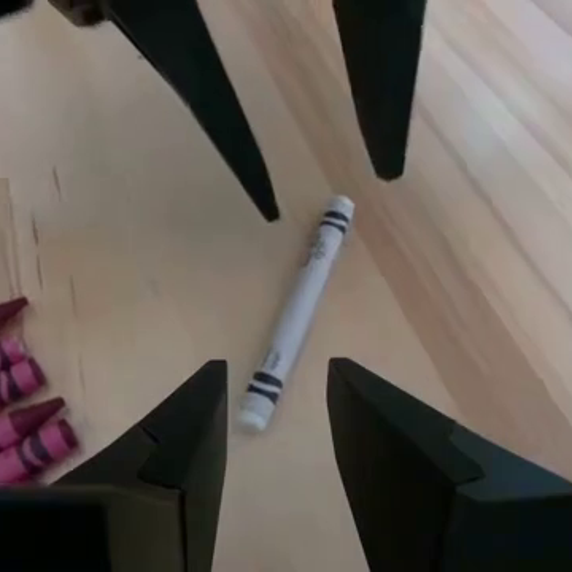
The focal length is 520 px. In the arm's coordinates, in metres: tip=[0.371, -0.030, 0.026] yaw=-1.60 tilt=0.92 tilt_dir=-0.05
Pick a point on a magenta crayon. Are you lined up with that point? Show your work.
Magenta crayon: at (50, 445)
Going straight down, the gripper lands at: (271, 425)
Error right in the image ≈ -0.056 m
Error up in the image ≈ -0.008 m
Image right, in the arm's axes = (cos(yaw), sin(yaw)) = (cos(-1.60), sin(-1.60)) = (-0.029, -1.000)
Image up, in the arm's axes = (-sin(yaw), cos(yaw)) = (1.000, -0.029)
Move = error right · image right + error up · image up = -0.056 · (-0.029, -1.000) + (-0.008) · (1.000, -0.029) = (-0.006, 0.056) m
Target = tip + move = (0.371, -0.030) + (-0.006, 0.056) = (0.365, 0.026) m
Distance to move = √((-0.006)² + 0.056²) = 0.056 m
Lined up (within 0.02 m)? 0.056 ≥ 0.02, so no
